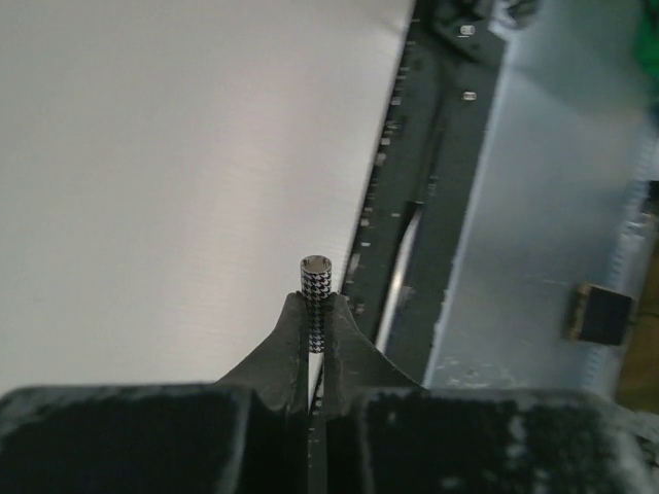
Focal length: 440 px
distance camera the point at 154,226
[cm] Round it. Answer in a sentence.
In this image, the depth of the point at 154,226 is roughly 26 cm.
Please report the distance between the lens and the point at 358,216. [cm] Round it. Answer in a sentence.
From where the picture was taken, the point at 358,216 is about 35 cm away.
What's the z-distance of the point at 92,247 from the camera in cm? Round it. Answer in a sentence.
As far as I can tell, the point at 92,247 is 25 cm from the camera.
Tell me the distance from the viewpoint to the point at 195,160. [cm] Round it. Answer in a sentence.
The estimated depth of the point at 195,160 from the camera is 27 cm.
Estimate how far the point at 195,160 lies from the point at 358,216 in the physical scene. [cm] Round it. Answer in a sentence.
Between the point at 358,216 and the point at 195,160, the distance is 14 cm.
Are the camera and the point at 408,23 less than 20 cm apart? Return a boolean.
false
Need the farther of the point at 136,120 and the point at 496,291 from the camera. Answer in a sentence.
Ranking the point at 136,120 and the point at 496,291 by depth, the farther comes out as the point at 496,291.
